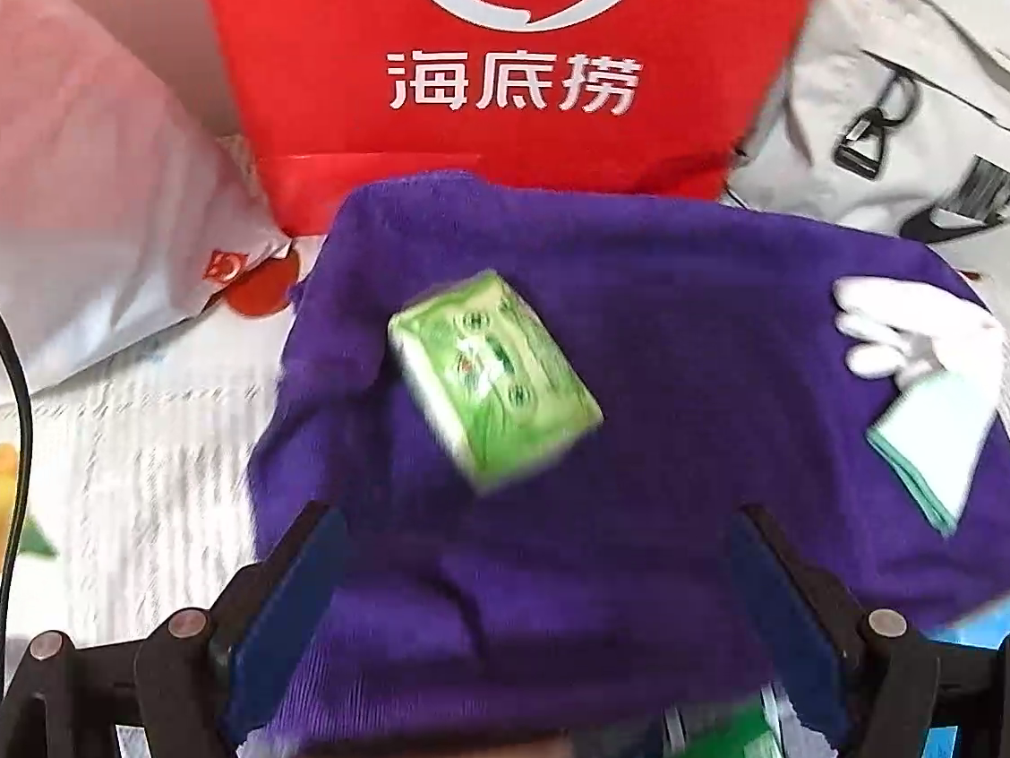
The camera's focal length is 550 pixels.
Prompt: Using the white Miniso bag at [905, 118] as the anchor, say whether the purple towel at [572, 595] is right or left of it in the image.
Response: Left.

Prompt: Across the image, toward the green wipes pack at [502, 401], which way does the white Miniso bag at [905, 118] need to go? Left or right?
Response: Left.

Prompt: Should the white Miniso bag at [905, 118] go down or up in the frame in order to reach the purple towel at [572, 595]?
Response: Down.

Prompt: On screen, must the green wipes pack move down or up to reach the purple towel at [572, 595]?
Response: Down.

